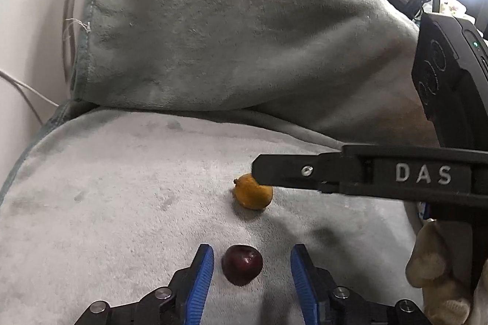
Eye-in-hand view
| the dark red fruit at (x=242, y=264) width | 2.5 centimeters. |
| camera depth of the grey seat cushion | 13.0 centimeters. |
| lens-to-yellow-orange fruit at (x=253, y=196) distance | 15.8 centimeters. |
| range to the dark red fruit at (x=242, y=264) | 12.4 centimeters. |
